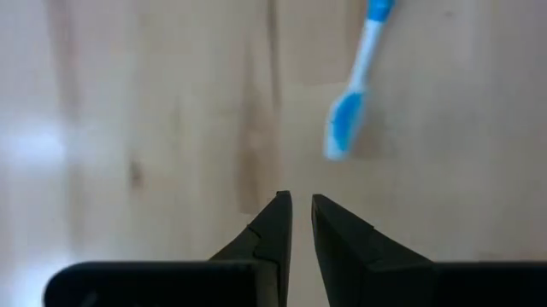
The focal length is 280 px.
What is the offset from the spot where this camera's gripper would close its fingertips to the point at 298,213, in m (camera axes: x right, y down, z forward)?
(0.001, 0.009, 0.027)

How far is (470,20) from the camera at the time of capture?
11.8 cm

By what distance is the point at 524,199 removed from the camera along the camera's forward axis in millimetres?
118

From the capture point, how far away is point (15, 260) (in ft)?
0.565

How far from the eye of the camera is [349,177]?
13.1 cm

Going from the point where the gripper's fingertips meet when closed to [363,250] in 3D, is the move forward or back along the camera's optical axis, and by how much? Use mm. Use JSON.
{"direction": "back", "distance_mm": 47}

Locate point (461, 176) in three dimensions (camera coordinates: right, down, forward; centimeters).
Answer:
(8.3, 0.9, 12.2)

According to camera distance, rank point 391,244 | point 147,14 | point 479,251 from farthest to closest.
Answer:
point 147,14
point 479,251
point 391,244

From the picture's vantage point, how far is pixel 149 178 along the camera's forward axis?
151 mm

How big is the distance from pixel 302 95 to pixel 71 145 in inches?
5.40

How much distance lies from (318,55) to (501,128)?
0.283ft

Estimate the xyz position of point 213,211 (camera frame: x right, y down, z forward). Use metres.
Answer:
(-0.033, 0.029, 0.145)

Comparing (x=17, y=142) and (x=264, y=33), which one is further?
(x=17, y=142)

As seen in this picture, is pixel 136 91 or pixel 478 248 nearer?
pixel 478 248

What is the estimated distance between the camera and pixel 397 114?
4.96 inches

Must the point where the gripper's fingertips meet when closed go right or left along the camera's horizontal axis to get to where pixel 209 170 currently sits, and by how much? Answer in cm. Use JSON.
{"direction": "left", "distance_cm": 4.5}

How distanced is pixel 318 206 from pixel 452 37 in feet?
0.321

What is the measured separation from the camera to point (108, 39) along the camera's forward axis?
15.3 centimetres

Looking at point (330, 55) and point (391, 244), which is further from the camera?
point (330, 55)

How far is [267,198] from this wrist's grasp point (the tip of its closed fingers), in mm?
33

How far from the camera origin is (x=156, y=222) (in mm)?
152

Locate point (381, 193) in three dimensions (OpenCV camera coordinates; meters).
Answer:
(0.049, 0.017, 0.129)

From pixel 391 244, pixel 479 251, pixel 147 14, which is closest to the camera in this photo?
pixel 391 244

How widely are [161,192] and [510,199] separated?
0.168m

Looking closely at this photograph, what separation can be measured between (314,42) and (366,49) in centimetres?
2.4

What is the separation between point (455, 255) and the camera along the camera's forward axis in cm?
12.4

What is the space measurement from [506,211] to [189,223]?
0.150 m
